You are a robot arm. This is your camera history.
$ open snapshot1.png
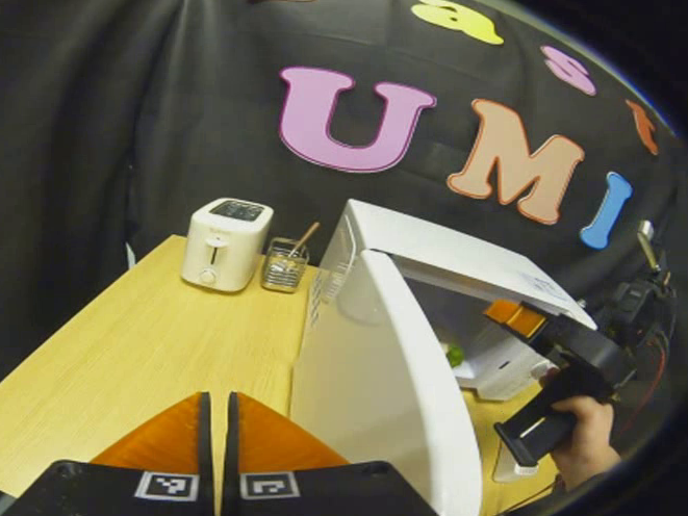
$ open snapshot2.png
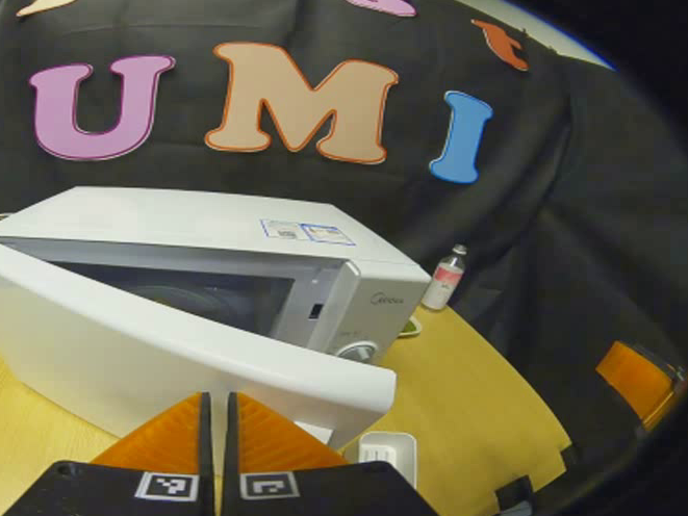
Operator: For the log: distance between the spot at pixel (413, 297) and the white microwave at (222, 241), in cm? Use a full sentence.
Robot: In the real scene, the spot at pixel (413, 297) and the white microwave at (222, 241) are separated by 18.1 cm, point to point.
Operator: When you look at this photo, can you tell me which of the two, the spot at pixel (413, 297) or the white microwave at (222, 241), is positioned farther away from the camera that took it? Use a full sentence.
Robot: Ranking the spot at pixel (413, 297) and the white microwave at (222, 241) by depth, the farther comes out as the spot at pixel (413, 297).
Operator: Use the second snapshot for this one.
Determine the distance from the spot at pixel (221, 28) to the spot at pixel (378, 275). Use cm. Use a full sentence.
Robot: A string stretched from the spot at pixel (221, 28) to the spot at pixel (378, 275) would measure 57.7 cm.
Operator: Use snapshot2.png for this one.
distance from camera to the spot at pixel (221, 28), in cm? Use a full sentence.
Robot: The distance between the camera and the spot at pixel (221, 28) comes out to 45.5 cm.
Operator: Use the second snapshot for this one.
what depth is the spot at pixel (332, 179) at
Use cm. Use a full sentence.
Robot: The camera sees the spot at pixel (332, 179) at a depth of 65.5 cm.
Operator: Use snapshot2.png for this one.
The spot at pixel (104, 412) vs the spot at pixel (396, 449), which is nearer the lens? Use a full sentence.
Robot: Of the spot at pixel (104, 412) and the spot at pixel (396, 449), the one in front from the camera's view is the spot at pixel (104, 412).
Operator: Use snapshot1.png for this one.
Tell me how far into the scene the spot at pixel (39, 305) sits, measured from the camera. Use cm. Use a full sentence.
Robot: Along the camera's viewing axis, the spot at pixel (39, 305) is 41.7 cm out.
